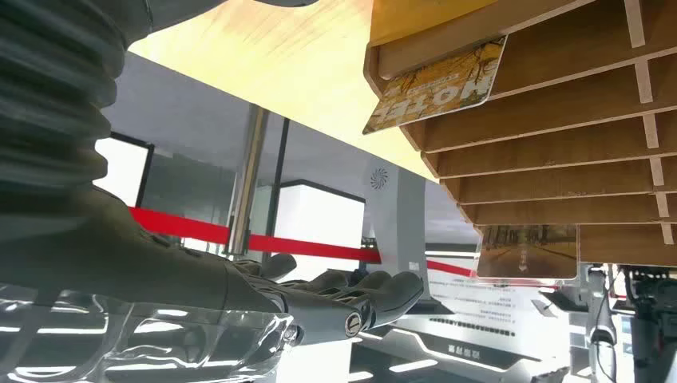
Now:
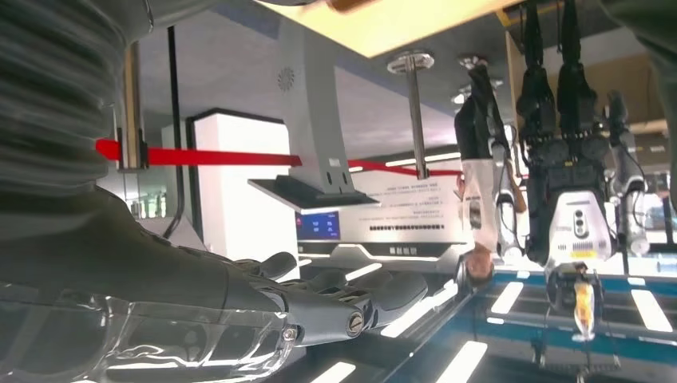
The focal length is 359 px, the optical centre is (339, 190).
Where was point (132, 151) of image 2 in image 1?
[238, 238]
